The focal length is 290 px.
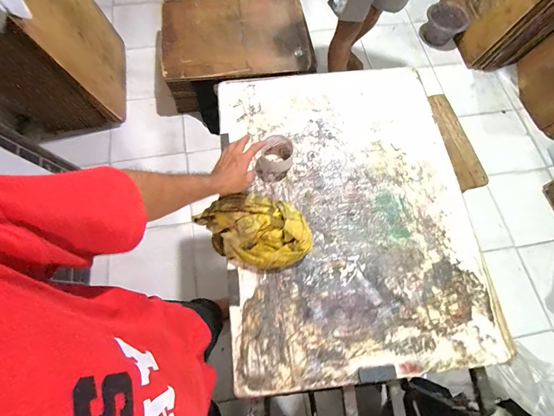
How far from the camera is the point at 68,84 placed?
1.38 m

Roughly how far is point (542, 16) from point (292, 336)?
2.16 m

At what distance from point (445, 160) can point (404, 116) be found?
16.5 cm

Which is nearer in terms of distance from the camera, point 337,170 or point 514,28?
point 337,170

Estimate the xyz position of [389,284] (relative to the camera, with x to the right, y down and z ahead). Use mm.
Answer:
(256, 174, 664)

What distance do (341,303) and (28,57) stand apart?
1.58 metres

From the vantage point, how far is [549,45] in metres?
1.68

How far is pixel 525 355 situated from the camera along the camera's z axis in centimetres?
114.3

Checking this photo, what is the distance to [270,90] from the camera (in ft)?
2.80

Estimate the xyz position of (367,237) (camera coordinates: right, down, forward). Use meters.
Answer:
(0.218, 0.072, 0.703)

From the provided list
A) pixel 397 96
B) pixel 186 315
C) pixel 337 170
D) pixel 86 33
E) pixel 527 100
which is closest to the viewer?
pixel 186 315

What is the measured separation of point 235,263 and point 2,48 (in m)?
1.37

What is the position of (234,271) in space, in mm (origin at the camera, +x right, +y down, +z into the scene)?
(-98, 145, 672)

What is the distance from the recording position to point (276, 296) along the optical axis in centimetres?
65.5

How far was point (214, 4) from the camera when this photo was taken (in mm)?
1688

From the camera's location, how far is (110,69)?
1624 millimetres

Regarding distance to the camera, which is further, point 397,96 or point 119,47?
point 119,47

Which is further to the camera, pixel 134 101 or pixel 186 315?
pixel 134 101

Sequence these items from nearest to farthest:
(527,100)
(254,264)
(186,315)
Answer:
(186,315), (254,264), (527,100)

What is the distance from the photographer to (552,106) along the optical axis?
5.659ft

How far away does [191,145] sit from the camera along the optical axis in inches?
65.08

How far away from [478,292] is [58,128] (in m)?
1.98

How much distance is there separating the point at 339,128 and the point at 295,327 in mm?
534
